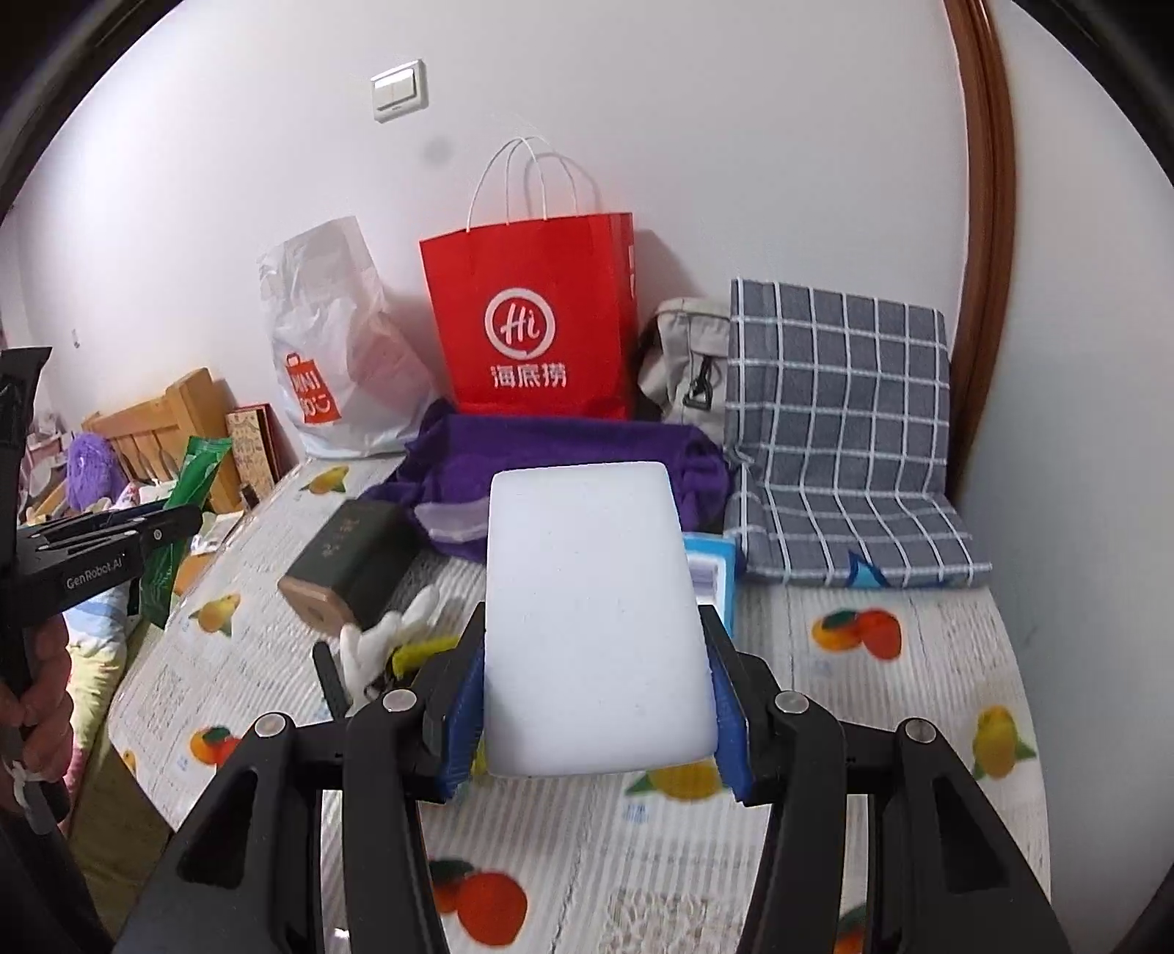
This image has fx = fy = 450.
After trading the spots of the green packet at pixel 210,452 and the white sponge block at pixel 596,664, which way would the green packet at pixel 210,452 have moved in the picture, left or right?
[A] right [B] left
[A] right
Swiping on a touchscreen showing this image from the green packet at pixel 210,452 straight over to the white sponge block at pixel 596,664, would the swipe go left or right?
[A] right [B] left
[A] right
